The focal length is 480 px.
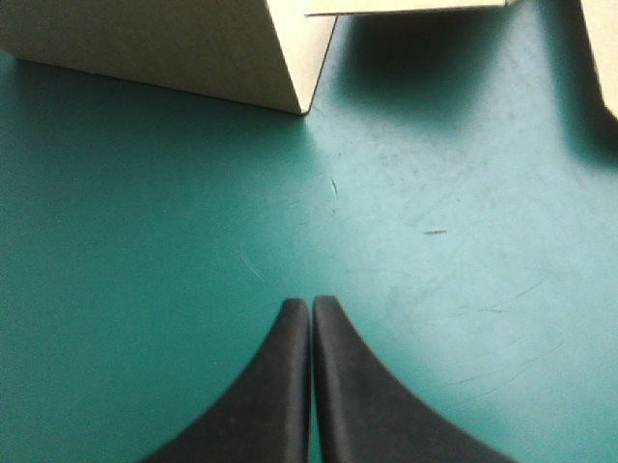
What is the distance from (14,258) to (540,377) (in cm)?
25.0

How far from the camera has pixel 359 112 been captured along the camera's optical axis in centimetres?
23.5

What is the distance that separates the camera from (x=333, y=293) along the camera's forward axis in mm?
213

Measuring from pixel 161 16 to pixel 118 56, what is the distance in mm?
59

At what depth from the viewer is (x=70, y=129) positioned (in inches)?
10.26

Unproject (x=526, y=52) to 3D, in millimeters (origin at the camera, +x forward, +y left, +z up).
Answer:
(230, -105, 74)

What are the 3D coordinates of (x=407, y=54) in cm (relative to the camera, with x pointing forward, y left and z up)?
(24.0, -5.1, 7.7)

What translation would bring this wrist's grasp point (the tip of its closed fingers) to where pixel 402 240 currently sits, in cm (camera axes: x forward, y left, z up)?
(9.5, -4.2, 1.7)

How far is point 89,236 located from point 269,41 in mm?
135

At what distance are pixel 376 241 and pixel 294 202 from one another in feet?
0.14

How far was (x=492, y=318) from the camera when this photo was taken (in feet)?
0.66

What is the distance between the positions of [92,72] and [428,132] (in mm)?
185

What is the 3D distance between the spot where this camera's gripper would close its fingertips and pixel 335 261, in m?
0.10

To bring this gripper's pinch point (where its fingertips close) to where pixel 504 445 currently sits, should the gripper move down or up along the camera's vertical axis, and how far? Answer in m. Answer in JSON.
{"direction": "down", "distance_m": 0.061}

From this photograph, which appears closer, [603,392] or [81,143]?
[603,392]

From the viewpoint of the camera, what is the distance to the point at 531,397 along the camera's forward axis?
0.19 meters

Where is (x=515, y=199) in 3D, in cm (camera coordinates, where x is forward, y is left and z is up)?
(21.2, -9.2, 0.4)

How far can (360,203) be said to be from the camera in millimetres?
223

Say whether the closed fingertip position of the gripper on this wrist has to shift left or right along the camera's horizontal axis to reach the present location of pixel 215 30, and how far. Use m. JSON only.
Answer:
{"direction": "left", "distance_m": 0.037}

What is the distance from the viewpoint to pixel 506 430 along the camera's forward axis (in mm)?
188

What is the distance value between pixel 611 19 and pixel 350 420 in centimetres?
23.6

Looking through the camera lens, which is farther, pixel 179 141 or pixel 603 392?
pixel 179 141

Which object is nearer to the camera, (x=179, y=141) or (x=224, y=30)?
(x=224, y=30)

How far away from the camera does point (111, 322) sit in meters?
0.23

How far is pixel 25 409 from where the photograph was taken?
22.3 centimetres
